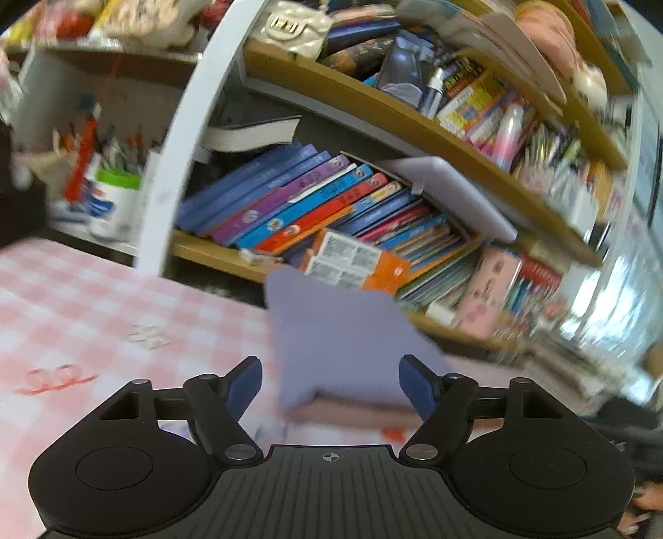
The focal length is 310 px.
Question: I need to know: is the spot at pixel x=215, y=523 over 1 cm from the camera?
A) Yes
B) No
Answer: A

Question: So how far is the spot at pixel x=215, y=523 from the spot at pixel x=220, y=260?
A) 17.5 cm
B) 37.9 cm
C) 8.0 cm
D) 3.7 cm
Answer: B

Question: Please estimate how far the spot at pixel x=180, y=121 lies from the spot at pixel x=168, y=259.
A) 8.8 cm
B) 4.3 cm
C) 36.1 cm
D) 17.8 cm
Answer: D

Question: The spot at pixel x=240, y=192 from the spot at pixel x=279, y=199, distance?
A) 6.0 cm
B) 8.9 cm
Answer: A

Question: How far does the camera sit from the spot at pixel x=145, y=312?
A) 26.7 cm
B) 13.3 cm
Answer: A

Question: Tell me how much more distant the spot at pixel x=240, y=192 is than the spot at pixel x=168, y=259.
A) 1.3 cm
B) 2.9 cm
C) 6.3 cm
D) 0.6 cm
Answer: C

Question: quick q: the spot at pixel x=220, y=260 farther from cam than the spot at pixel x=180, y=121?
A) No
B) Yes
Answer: B

